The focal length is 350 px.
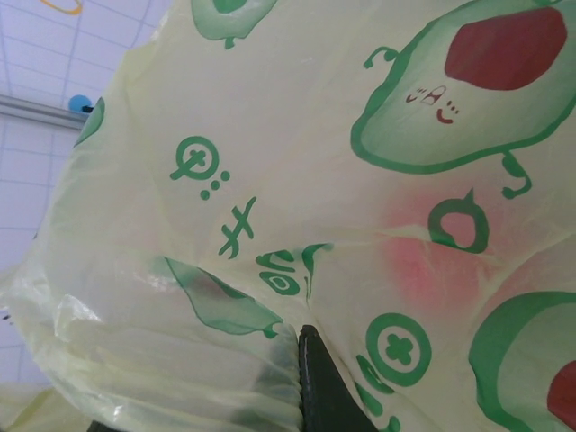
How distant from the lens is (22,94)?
69.6 cm

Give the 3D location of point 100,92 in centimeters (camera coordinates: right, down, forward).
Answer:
(-38.5, -25.0, 70.3)

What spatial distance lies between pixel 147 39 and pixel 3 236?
0.459m

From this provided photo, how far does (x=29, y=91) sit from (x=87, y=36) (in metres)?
0.228

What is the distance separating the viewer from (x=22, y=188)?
0.694 metres

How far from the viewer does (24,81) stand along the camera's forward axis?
65.9cm

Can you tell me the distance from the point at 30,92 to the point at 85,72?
14.5cm

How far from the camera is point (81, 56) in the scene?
1.989 ft

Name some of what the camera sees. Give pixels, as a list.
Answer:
- soft red blush [423,261]

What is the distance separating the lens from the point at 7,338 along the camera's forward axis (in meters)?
0.625

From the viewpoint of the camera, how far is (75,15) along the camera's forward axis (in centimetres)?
52.7

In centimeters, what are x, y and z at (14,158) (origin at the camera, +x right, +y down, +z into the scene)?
(-55.5, -11.6, 69.9)

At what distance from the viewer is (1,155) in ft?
2.257

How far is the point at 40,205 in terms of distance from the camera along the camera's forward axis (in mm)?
706
